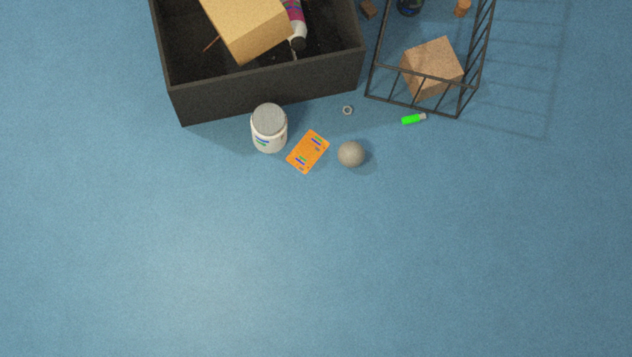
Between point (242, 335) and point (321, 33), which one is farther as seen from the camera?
point (321, 33)

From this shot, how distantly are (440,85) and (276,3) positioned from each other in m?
0.404

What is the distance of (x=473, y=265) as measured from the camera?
5.275ft

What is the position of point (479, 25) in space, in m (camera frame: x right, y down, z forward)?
(0.348, -0.325, 1.665)

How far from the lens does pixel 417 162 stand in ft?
5.430

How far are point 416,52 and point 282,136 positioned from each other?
0.333 m

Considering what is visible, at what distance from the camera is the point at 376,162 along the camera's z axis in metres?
1.651

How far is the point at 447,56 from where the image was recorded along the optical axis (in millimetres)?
1627

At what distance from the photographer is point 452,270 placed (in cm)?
160.3

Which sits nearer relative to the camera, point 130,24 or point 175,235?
point 175,235

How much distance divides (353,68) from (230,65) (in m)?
0.290

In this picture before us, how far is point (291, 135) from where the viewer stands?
1.657m

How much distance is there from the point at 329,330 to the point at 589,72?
0.803 meters

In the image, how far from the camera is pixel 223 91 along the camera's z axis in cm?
150.8

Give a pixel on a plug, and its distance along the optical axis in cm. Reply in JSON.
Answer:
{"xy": [413, 118], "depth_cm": 166.5}

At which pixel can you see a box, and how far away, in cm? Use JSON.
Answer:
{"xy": [433, 64], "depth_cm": 162.1}

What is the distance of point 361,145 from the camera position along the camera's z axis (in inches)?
63.56

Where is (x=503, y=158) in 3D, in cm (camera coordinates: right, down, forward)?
(39.8, -4.4, 166.6)
